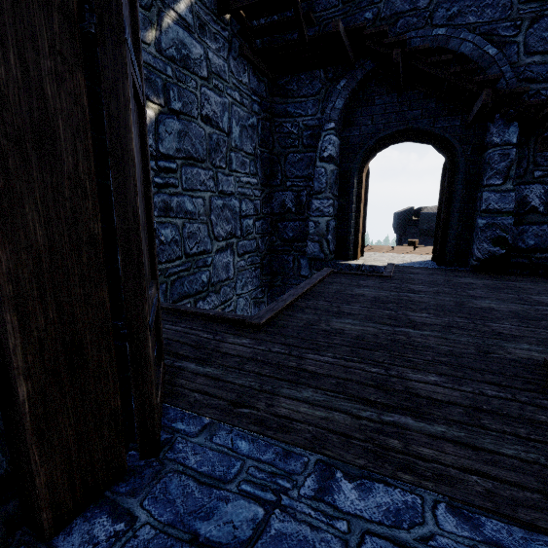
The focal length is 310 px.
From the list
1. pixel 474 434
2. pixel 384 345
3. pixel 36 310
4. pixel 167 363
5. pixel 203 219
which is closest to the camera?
pixel 36 310

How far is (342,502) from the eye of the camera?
1274 millimetres

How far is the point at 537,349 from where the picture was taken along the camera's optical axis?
2739 mm

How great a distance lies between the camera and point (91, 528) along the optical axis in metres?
1.12

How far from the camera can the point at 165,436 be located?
1.61 m

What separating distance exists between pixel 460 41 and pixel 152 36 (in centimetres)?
528

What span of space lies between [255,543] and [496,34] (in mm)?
7840

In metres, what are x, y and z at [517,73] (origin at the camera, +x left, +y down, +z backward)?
(-4.16, -3.44, -5.62)

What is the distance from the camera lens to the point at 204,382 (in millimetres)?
2119

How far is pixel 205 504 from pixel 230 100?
621 centimetres

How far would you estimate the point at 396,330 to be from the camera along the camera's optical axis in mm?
3142

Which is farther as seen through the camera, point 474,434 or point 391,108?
point 391,108

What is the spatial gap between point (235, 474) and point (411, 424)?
1.00m

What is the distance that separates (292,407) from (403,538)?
83 centimetres

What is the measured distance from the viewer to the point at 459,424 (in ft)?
5.75

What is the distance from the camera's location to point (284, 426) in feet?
5.56

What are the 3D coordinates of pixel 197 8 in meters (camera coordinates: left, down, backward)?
(1.18, -4.05, -4.77)

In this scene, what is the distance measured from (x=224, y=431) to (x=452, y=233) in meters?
6.58

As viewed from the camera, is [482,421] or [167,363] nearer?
[482,421]

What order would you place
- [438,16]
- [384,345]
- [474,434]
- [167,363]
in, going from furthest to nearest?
[438,16] > [384,345] > [167,363] > [474,434]

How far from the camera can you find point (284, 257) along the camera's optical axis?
7.87 metres

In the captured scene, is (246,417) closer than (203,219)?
Yes

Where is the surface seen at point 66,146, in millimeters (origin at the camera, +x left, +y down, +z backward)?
(700, -428, -1023)
